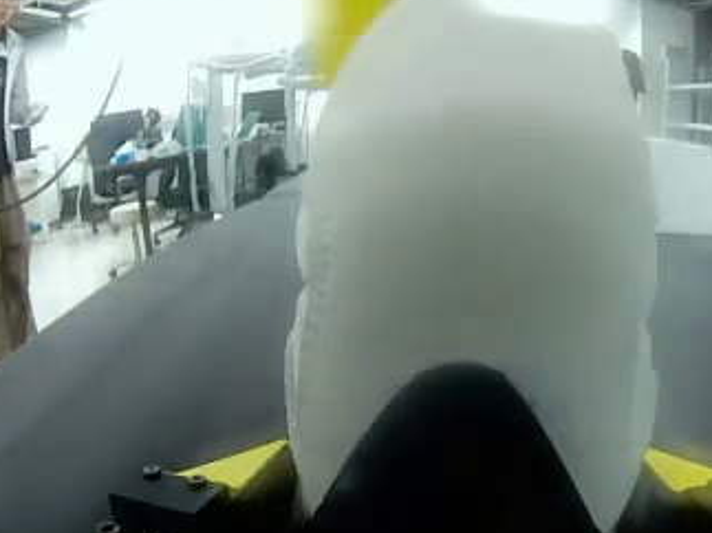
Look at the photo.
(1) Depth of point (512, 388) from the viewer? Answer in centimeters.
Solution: 6.3cm, roughly.
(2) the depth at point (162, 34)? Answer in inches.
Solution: About 158.9in from the camera.
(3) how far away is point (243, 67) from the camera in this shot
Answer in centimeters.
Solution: 187.3cm from the camera.
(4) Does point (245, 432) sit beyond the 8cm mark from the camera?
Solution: Yep
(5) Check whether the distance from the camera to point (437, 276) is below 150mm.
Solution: Yep
